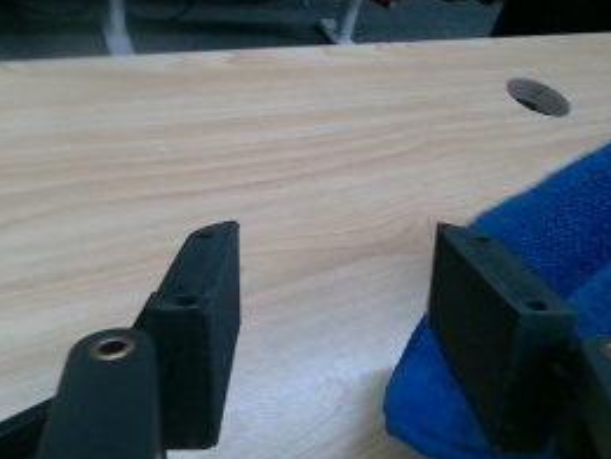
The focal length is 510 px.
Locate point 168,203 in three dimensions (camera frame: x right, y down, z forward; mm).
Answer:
(-64, -12, 237)

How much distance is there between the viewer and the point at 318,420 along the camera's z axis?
18.2cm

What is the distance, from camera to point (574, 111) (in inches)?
15.14

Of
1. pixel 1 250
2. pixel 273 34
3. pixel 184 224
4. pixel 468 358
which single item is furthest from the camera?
pixel 273 34

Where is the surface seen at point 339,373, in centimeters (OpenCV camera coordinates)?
(1.3, 5.5, 19.6)

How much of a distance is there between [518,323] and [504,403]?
13 mm

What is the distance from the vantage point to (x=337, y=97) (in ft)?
1.081

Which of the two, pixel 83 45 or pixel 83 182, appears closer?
pixel 83 182

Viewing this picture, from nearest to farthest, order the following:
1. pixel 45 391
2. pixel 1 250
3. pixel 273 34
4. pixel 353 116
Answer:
1. pixel 45 391
2. pixel 1 250
3. pixel 353 116
4. pixel 273 34

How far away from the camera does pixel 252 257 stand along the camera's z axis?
0.739 feet

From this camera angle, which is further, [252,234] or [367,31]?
[367,31]

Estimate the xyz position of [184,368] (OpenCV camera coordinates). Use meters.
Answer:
(-0.018, 0.021, 0.077)

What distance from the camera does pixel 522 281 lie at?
81 millimetres

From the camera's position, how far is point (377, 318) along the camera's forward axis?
21.7 cm

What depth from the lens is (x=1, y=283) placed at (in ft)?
0.625

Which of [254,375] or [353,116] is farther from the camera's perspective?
[353,116]

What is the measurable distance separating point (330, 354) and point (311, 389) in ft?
0.057

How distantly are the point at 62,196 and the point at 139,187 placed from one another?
0.034 meters

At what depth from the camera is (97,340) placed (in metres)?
0.069

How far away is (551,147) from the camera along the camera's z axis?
34.3 cm

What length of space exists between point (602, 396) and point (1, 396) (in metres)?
0.173

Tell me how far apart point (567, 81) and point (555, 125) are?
0.082 meters
